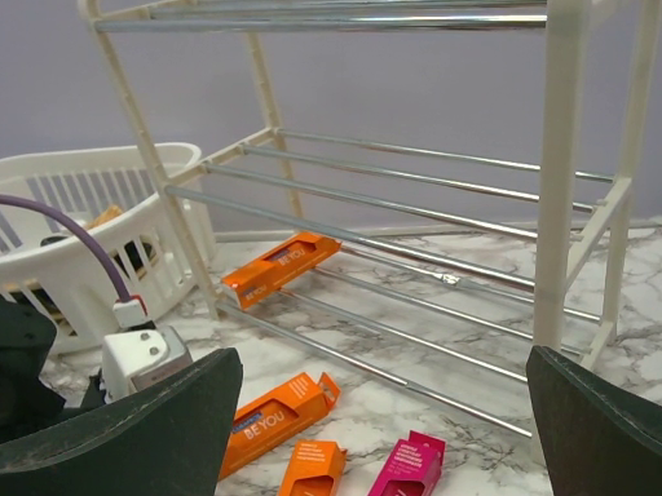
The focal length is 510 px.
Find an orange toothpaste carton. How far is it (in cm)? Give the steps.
Location: (292, 406)
Opposite edges: (258, 398), (284, 440)
Span in pixels = √((284 - 258)² + (440 - 398)²) = 49 px
True span ≈ 4.8 cm
Distance = focal length × true span / span in pixels = 510 × 4.8 / 49 = 50.0 cm
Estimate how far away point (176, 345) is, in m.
0.37
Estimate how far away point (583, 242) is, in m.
0.37
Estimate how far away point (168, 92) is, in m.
0.74
